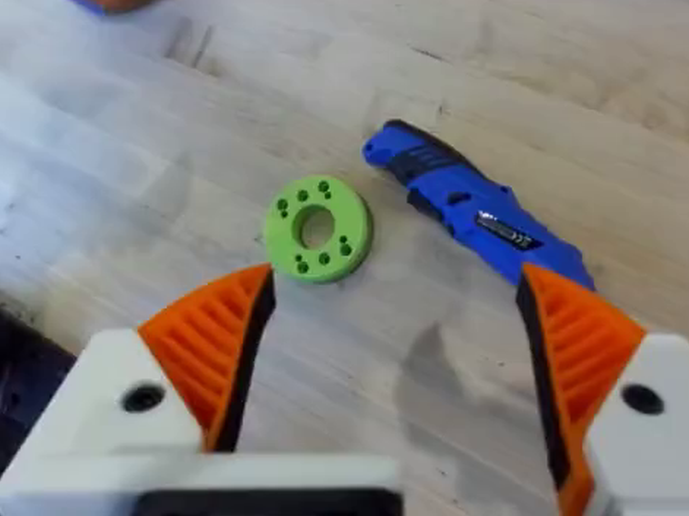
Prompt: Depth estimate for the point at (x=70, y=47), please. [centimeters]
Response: 55 cm

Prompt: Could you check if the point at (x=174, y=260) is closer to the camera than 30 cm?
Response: No

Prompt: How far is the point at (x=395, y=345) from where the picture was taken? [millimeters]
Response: 415 mm

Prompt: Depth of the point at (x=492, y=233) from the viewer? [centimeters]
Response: 34 cm

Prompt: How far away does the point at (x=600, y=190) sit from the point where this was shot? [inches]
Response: 15 in

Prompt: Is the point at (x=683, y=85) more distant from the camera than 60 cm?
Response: No

